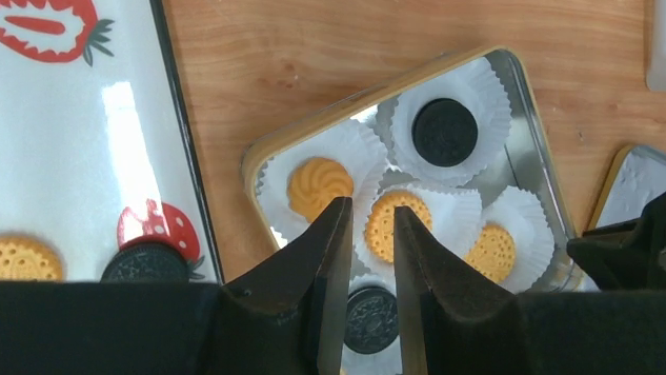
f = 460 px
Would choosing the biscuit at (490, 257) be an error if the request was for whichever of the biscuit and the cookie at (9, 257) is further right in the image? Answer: no
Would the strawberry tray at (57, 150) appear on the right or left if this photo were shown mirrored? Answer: right
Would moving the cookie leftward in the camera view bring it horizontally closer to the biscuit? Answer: no
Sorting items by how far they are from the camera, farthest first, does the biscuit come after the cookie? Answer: no
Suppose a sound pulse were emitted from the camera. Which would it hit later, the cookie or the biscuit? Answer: the biscuit
